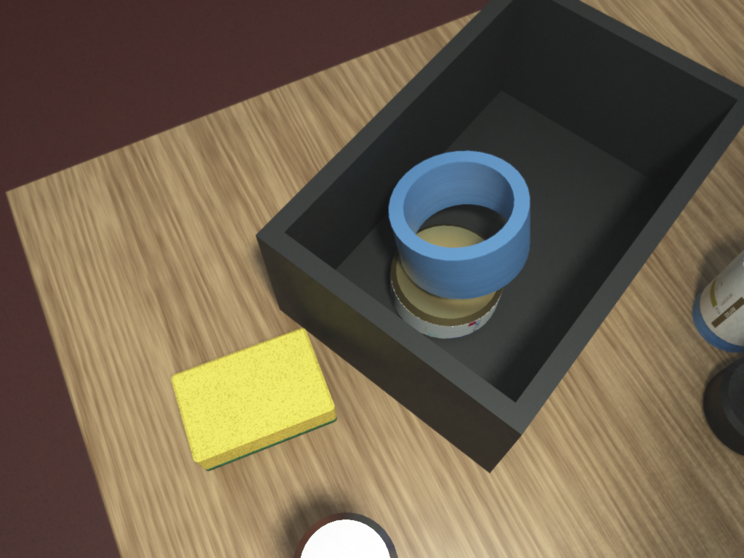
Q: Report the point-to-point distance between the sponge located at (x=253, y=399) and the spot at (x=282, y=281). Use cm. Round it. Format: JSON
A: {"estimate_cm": 8}
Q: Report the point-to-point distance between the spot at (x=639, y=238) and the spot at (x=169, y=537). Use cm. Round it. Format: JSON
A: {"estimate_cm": 37}
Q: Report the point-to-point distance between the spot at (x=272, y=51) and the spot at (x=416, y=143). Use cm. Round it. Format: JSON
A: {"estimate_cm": 113}
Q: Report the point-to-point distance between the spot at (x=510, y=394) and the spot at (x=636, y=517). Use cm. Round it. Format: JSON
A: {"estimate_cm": 12}
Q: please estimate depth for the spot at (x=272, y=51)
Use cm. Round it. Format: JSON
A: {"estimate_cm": 156}
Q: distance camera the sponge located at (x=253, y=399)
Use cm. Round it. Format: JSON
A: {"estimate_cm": 47}
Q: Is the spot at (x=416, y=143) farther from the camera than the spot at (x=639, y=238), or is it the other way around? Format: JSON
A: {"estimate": "spot at (x=416, y=143)"}
